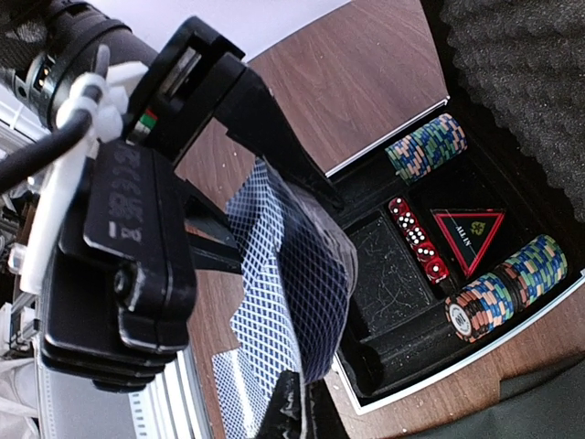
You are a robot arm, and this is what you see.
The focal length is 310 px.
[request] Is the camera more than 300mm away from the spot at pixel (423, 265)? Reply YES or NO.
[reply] NO
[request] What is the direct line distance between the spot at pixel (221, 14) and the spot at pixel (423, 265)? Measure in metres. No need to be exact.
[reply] ~0.51m
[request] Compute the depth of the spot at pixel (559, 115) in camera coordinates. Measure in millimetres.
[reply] ~128mm
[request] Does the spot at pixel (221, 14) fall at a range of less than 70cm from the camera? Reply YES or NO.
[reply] YES
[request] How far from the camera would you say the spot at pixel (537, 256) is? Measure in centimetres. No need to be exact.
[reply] ~17cm
